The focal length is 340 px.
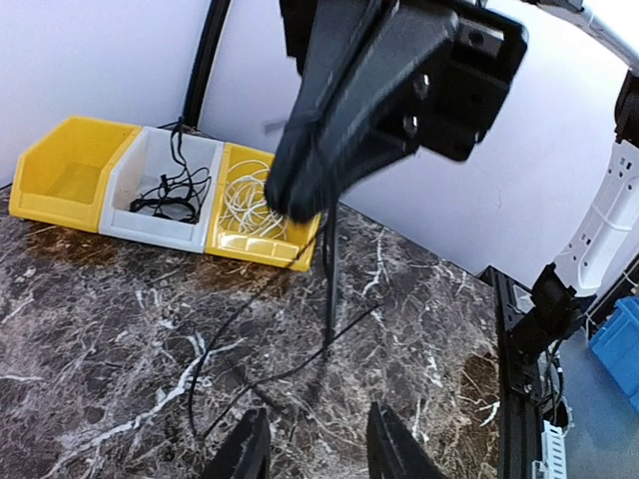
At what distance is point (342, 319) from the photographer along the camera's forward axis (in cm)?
38.8

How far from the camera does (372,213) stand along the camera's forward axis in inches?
26.53

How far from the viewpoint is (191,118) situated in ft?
2.34

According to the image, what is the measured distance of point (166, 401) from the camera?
242 millimetres

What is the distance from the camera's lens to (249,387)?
281mm

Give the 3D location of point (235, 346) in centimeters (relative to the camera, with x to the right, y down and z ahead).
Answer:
(-7.3, 10.0, 31.0)

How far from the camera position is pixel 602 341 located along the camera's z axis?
479mm

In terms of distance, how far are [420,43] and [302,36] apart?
0.196 ft

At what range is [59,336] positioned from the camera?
0.24 m

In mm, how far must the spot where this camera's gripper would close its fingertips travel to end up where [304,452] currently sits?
198

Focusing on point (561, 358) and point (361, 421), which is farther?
point (561, 358)

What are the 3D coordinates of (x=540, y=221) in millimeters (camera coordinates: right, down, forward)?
(442, -39, 558)

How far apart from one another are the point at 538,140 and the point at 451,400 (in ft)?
1.51

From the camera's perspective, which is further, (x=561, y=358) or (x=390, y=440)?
(x=561, y=358)

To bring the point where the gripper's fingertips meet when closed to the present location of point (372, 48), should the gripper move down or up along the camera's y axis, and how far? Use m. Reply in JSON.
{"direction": "up", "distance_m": 0.113}

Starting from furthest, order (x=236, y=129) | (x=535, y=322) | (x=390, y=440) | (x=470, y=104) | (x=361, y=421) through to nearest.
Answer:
(x=236, y=129), (x=535, y=322), (x=361, y=421), (x=470, y=104), (x=390, y=440)

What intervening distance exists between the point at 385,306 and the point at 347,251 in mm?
106

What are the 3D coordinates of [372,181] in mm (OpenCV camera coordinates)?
(118, -115, 646)

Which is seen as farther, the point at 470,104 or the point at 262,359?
the point at 262,359

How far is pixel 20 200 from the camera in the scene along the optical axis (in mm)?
283

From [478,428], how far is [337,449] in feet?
0.58

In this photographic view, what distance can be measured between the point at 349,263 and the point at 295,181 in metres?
0.39

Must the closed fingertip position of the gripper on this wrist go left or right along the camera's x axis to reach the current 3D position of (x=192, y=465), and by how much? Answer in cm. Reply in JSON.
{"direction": "left", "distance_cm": 9.2}

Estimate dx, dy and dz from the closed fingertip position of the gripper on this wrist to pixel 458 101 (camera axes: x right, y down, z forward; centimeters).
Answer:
(5.8, -11.1, 3.0)

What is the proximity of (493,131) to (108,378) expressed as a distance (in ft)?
2.12

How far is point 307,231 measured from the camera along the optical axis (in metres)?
0.40

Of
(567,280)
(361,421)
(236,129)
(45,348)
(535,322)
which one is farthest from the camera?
(236,129)
